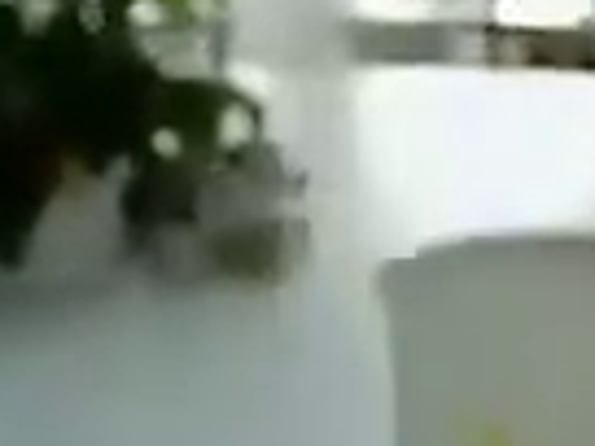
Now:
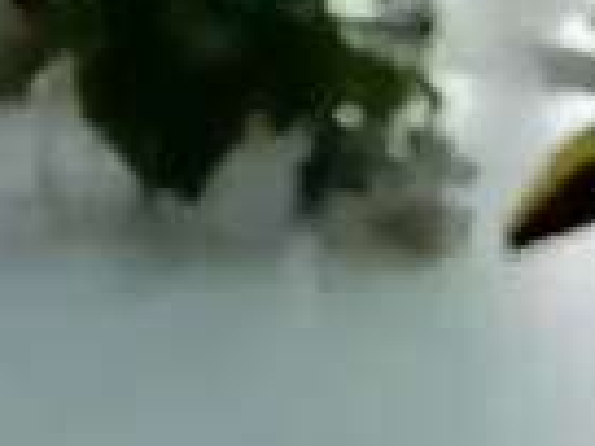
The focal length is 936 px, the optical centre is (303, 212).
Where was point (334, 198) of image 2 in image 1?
[163, 230]
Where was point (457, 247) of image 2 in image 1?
[297, 261]
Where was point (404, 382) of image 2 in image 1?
[277, 421]
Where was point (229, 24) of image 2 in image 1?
[28, 57]
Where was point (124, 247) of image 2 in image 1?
out of view
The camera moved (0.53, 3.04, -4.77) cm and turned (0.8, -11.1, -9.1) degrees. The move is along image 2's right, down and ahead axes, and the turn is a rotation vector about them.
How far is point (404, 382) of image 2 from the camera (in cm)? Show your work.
Same point in image 1: (277, 421)
Lens distortion: small
Corrected for the turn = (277, 421) rotated by (-0.8, 11.1, 9.1) degrees = (425, 445)
Shift in y = 445 - 382 = 63 px
Pixels from centre = 445 - 212 = 233 px
Depth = (focal length × move down - pixels from centre × move ahead) / shift = (936 × 3.04 - 233 × (-4.77)) / 63 = (2845.44 - (-1111.41)) / 63 = 3956.85 / 63 = 62.8 cm
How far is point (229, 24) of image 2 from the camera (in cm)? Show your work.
Same point in image 1: (28, 57)
Lens distortion: too large to triangulate
Estimated depth ≈ 78.2 cm
